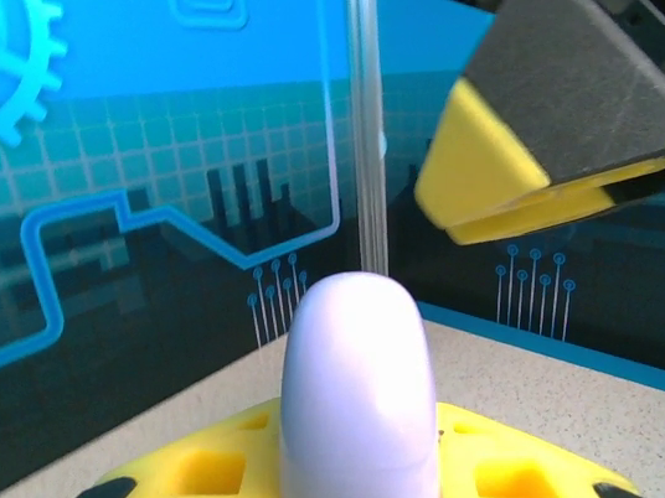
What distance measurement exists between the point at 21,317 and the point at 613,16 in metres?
0.60

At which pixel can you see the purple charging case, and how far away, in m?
(360, 414), 0.058 m

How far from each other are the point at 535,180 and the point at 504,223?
8.1 cm

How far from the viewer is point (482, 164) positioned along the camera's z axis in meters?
0.12

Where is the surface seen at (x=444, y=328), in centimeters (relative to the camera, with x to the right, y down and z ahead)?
(18.7, 13.3, 79.6)

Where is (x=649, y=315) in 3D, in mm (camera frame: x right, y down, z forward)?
(442, 93, 646)

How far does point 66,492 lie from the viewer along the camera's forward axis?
53.2 cm

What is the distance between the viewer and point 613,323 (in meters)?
0.68

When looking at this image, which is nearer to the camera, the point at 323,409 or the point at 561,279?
the point at 323,409

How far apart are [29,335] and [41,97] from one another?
10.06 inches

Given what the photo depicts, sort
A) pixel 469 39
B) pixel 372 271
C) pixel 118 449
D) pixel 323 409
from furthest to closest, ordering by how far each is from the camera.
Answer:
pixel 372 271
pixel 469 39
pixel 118 449
pixel 323 409

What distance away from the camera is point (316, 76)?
0.78 metres

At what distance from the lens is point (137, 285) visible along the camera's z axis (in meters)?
0.62

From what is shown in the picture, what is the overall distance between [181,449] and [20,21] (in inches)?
22.39

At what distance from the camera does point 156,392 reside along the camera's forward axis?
665 millimetres

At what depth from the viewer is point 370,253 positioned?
935 millimetres

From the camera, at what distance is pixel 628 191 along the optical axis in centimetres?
17.4

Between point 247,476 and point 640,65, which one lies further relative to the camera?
point 640,65
